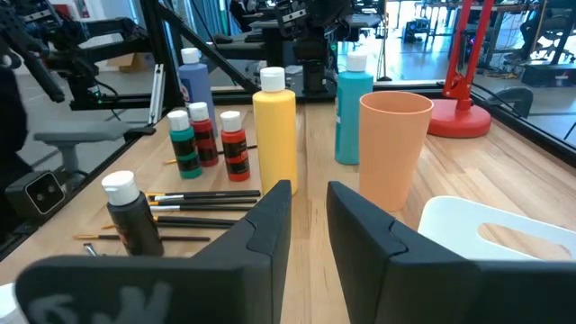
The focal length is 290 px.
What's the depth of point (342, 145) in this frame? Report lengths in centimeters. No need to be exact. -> 45
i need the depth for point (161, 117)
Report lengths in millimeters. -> 691
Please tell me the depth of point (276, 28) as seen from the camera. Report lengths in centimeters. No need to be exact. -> 116
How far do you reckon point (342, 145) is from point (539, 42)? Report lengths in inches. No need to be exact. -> 179
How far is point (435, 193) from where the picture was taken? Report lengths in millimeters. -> 384
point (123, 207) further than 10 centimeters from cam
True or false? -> True
